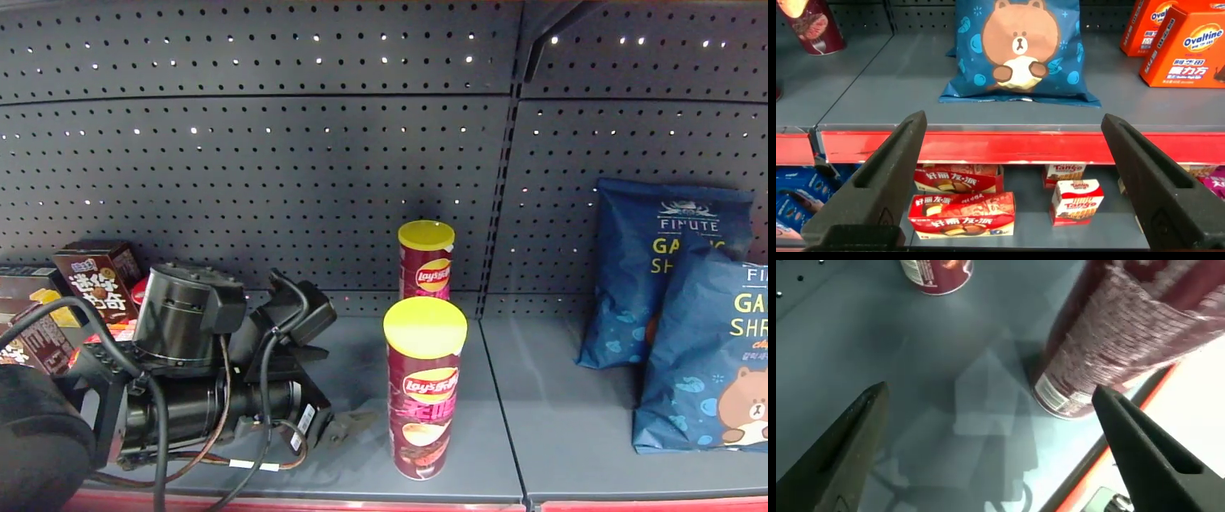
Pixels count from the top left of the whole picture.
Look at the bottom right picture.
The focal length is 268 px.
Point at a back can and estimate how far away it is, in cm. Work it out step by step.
Location: (937, 270)
Opposite edges: (906, 277), (971, 277)
Apparent span = 971 - 906 = 65 px
Actual span ≈ 5.9 cm
Distance from the camera = focal length · actual span / apparent span = 268 · 5.9 / 65 = 24.3 cm
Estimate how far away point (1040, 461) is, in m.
0.209
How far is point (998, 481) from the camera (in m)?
0.205
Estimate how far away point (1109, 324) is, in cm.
10.6
